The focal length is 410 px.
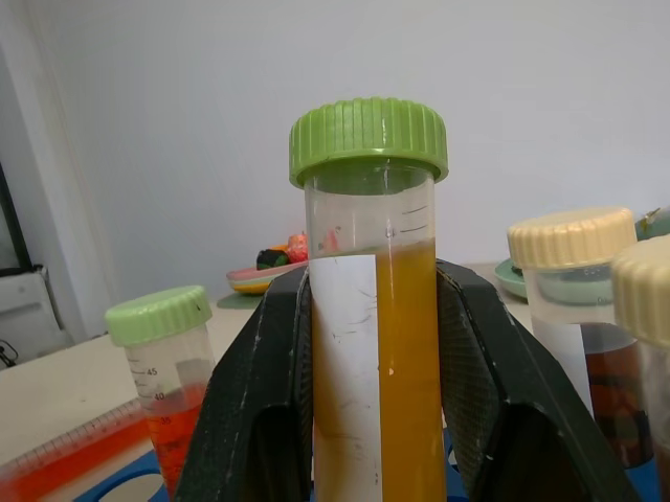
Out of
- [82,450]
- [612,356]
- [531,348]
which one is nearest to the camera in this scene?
[531,348]

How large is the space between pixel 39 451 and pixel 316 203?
0.979 feet

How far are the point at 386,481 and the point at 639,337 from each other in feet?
0.18

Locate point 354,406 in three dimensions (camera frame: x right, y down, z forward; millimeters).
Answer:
(5, 29, 76)

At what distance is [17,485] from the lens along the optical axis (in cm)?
24.1

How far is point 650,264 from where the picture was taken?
77 millimetres

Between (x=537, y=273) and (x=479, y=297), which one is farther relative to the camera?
(x=537, y=273)

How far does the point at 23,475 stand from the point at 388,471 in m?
0.28

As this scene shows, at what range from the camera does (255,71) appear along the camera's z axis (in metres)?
0.81

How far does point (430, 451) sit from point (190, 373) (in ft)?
0.32

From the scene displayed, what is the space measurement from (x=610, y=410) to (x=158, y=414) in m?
0.15

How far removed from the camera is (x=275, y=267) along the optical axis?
0.73 meters

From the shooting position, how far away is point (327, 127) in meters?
0.07

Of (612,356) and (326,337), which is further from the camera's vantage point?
(612,356)

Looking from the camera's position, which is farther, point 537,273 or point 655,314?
point 537,273

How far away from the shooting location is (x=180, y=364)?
0.14 meters

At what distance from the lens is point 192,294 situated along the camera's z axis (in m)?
0.14

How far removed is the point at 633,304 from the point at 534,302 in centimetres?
6.3

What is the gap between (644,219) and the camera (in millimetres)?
383

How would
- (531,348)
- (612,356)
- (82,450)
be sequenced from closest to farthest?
(531,348)
(612,356)
(82,450)

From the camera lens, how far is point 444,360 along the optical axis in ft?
0.27

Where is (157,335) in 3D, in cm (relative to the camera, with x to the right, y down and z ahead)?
(-5.8, 2.9, 14.0)

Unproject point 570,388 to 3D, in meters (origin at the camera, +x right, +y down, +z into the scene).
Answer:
(0.034, 0.020, 0.059)
